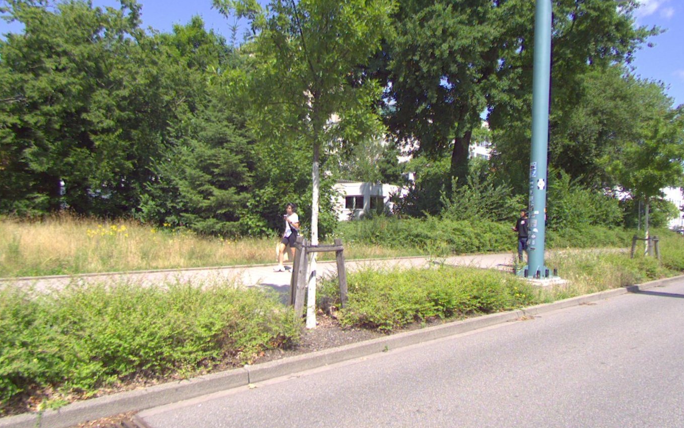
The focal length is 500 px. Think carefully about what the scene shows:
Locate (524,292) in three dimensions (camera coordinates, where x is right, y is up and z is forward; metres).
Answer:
(3.20, -1.33, 9.16)

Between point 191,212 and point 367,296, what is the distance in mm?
15662

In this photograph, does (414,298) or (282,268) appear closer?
(414,298)

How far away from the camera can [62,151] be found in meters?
19.4

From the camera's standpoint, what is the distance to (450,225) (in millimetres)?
19821

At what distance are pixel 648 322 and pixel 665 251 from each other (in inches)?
422

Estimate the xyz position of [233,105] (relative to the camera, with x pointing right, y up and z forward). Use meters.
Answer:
(-1.48, 1.43, 6.68)

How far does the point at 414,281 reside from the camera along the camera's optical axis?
307 inches

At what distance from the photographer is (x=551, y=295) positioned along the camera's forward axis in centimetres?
964

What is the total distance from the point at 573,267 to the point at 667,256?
20.8ft

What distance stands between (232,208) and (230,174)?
1241mm

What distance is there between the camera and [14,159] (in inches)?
793

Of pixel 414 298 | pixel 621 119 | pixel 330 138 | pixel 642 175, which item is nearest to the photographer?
pixel 330 138

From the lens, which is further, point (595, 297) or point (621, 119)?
point (621, 119)

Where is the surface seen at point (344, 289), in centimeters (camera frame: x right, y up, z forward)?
(2, -108, 735)

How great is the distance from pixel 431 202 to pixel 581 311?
15352 millimetres

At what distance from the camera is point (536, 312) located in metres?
8.73

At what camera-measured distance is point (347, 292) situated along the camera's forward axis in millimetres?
6516

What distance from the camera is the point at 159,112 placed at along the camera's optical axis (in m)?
21.8

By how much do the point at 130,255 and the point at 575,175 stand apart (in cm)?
3092

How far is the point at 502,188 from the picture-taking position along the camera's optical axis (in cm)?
2267

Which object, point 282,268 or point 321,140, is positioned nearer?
point 321,140

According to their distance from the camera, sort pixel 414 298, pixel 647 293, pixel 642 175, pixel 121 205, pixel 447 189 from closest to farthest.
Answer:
pixel 414 298 < pixel 647 293 < pixel 642 175 < pixel 121 205 < pixel 447 189
